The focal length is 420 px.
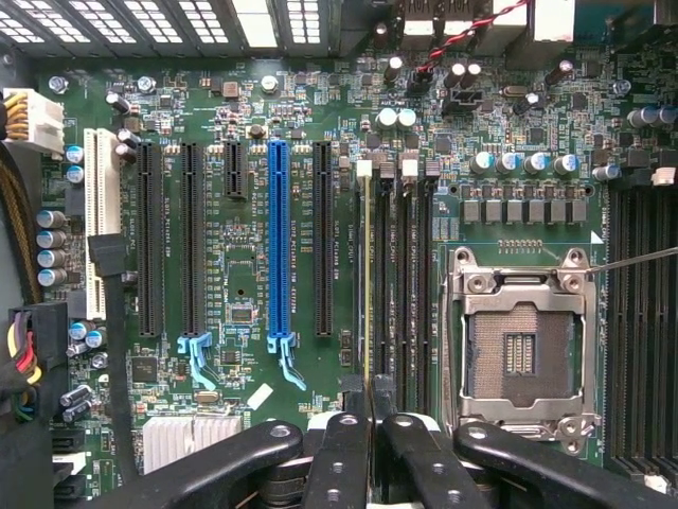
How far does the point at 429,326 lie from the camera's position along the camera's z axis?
7.88 inches

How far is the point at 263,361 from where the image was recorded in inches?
7.95

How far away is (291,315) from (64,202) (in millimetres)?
122

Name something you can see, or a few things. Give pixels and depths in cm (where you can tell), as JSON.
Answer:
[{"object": "ram", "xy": [369, 277]}, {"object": "open processor socket", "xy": [520, 355], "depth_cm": 20.1}]

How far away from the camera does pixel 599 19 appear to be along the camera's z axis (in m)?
0.193

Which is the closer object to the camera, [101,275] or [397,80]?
[101,275]

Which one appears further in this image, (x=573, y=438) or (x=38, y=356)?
(x=573, y=438)

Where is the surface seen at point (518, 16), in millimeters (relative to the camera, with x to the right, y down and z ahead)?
(76, -102, 173)

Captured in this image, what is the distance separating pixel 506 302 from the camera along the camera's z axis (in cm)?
19.7

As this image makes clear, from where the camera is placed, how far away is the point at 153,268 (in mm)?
193

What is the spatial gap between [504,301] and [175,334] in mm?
159

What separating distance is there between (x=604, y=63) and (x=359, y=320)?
0.173m

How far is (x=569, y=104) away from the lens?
0.661 feet

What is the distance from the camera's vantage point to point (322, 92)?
0.654 ft

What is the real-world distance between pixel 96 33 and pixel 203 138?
0.059 meters

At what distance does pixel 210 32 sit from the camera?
17.7cm

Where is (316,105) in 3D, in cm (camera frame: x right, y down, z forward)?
(-1.0, -7.4, 20.0)
